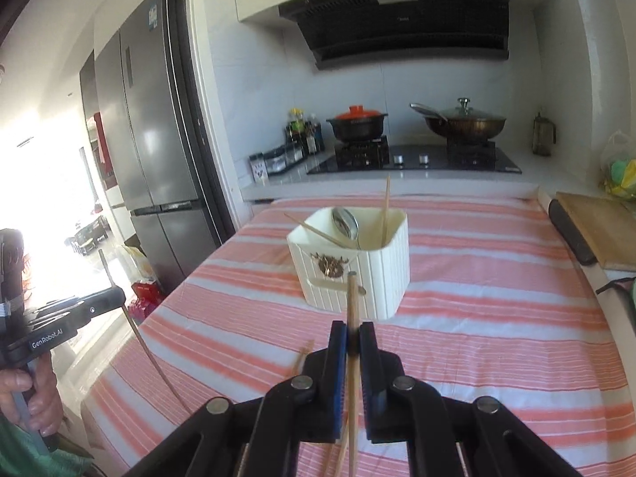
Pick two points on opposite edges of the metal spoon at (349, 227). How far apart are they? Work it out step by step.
Physical size ≈ 7.1 cm
Edges: (334, 207), (358, 239)
Apparent size = √((358 - 334)² + (239 - 207)²) = 40 px
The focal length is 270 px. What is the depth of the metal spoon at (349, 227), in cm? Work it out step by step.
Distance from the camera = focal length × physical size / apparent size = 270 × 7.1 / 40 = 47.9 cm
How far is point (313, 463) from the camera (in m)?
0.229
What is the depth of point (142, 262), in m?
1.597
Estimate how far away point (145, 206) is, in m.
1.163
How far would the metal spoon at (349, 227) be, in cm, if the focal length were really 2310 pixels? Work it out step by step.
Distance from the camera = focal length × physical size / apparent size = 2310 × 7.1 / 40 = 410.0 cm
